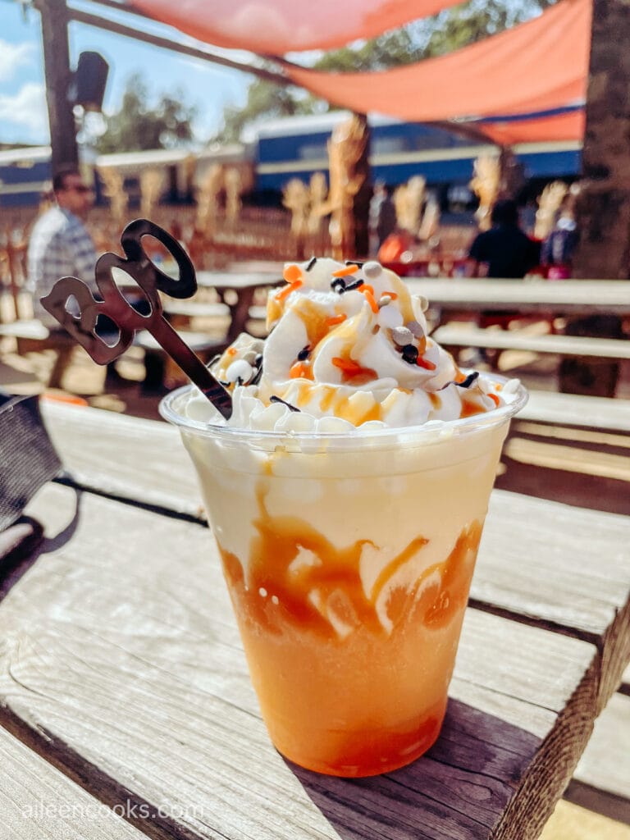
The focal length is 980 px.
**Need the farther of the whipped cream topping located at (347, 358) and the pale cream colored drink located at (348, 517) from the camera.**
Between the whipped cream topping located at (347, 358) and the pale cream colored drink located at (348, 517), the greater distance from the camera belongs to the whipped cream topping.

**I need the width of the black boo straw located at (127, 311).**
The black boo straw located at (127, 311) is approximately 0.039 m in width.

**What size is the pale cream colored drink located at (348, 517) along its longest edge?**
End to end, the pale cream colored drink located at (348, 517) spans about 0.141 m.

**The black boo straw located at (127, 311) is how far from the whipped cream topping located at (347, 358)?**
Measured in 3D, the distance from the whipped cream topping located at (347, 358) to the black boo straw located at (127, 311) is 0.072 m.

